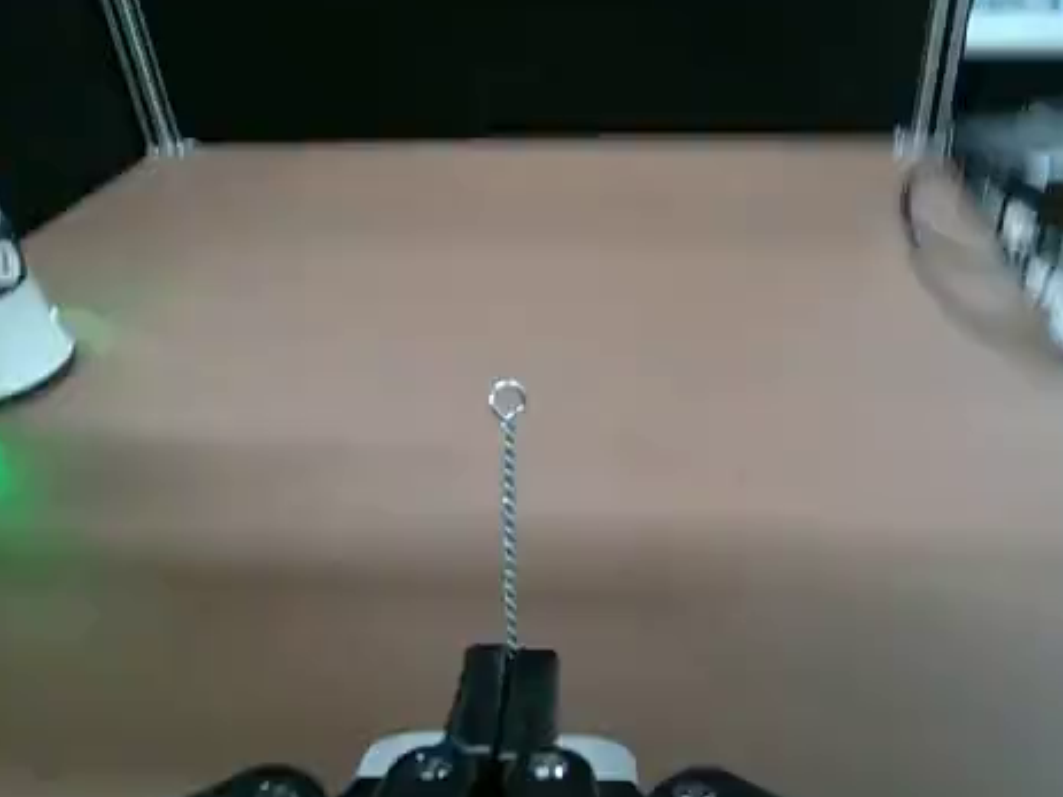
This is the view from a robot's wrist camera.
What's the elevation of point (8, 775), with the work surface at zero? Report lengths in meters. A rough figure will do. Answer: Approx. 0.00 m
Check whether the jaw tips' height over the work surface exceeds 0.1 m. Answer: Yep
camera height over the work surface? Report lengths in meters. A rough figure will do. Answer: Approx. 0.44 m
